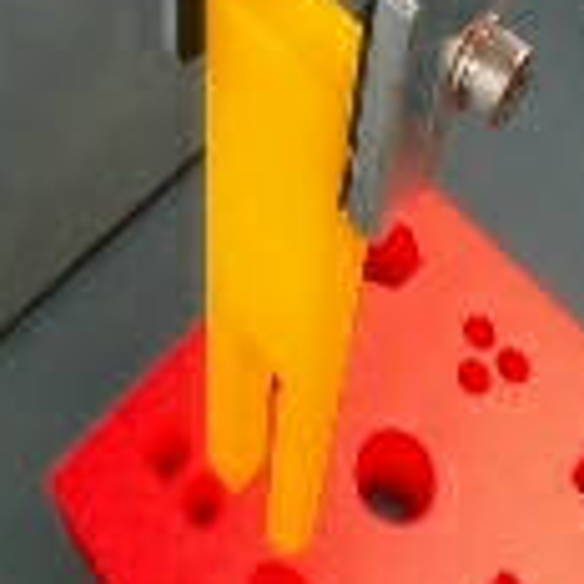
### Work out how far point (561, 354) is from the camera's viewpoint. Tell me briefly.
Close to 15.7 inches.

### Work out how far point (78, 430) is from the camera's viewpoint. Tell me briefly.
Close to 17.0 inches.

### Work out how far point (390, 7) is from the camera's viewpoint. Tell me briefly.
Close to 4.6 inches.

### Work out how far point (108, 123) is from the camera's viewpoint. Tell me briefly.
Close to 19.0 inches.

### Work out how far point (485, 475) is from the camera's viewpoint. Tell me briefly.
Close to 14.6 inches.

